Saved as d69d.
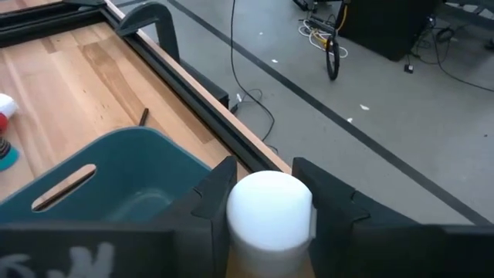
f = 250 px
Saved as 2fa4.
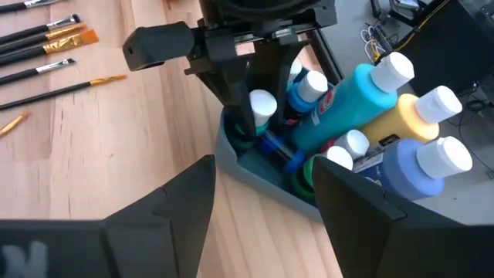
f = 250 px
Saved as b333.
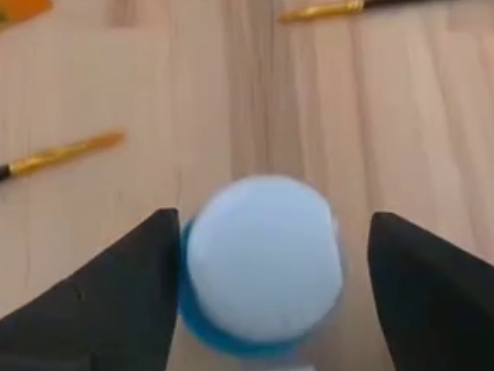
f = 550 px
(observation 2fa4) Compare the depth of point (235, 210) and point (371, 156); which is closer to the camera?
Point (371, 156)
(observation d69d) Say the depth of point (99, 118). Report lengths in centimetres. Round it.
31 cm
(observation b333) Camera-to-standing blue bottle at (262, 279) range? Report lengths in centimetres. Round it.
9 cm
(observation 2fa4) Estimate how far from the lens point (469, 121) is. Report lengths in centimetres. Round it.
222 cm
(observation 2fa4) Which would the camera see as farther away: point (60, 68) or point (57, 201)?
Point (60, 68)
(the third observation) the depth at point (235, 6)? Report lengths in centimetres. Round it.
21 cm
